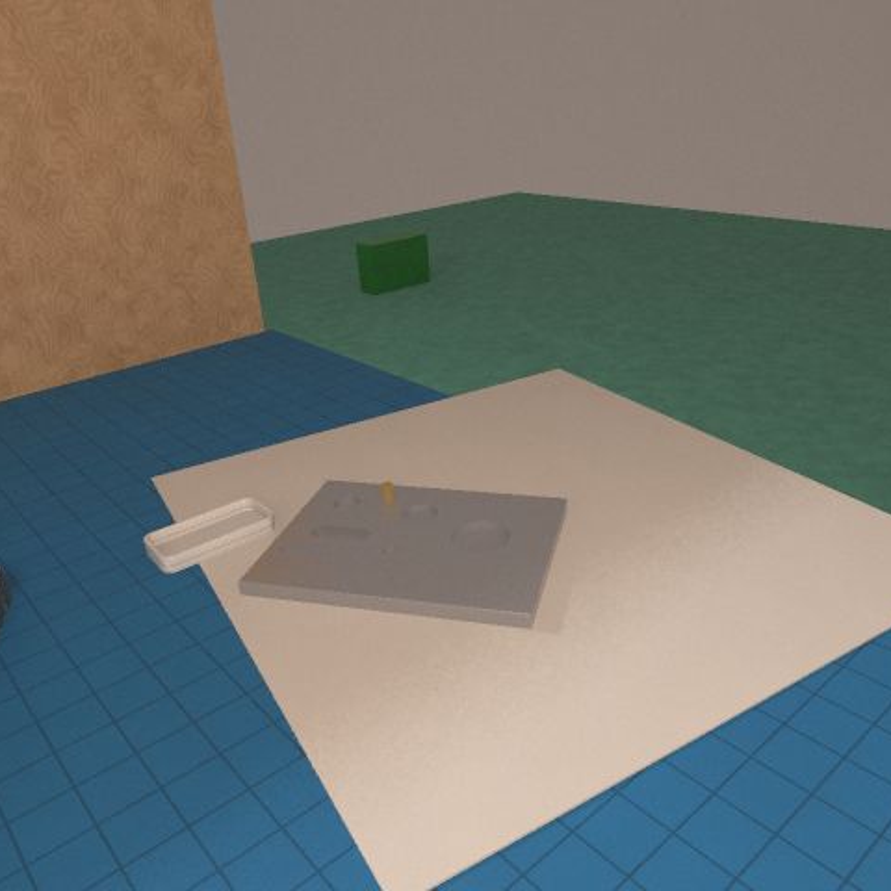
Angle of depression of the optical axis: 25°
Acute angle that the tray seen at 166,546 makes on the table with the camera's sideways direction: 39°
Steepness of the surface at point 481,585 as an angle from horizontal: 0°
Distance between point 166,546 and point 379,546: 5 inches
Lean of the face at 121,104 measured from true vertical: 0°
